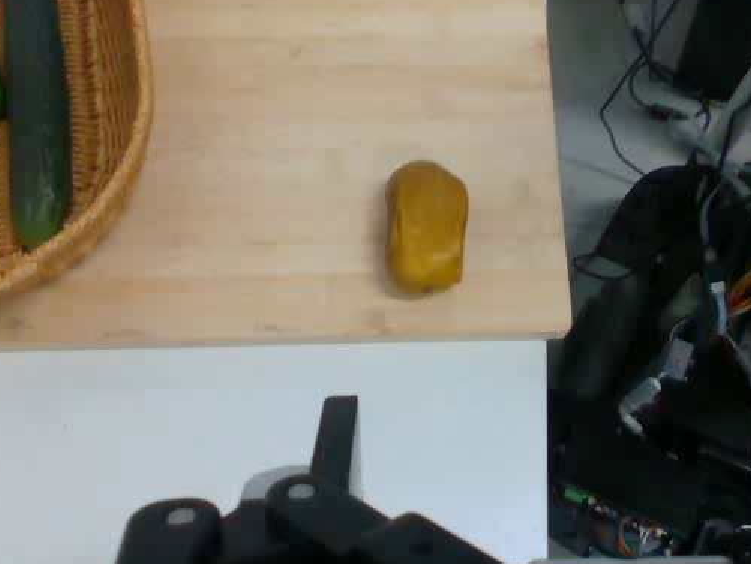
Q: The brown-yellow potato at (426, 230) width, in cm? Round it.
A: 5 cm.
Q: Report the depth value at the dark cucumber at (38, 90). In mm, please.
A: 607 mm.
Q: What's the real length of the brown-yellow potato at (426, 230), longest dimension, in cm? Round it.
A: 9 cm.
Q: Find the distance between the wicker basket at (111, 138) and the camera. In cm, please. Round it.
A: 65 cm.
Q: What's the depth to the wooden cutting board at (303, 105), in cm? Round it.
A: 67 cm.
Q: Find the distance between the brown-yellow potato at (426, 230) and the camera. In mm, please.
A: 592 mm.
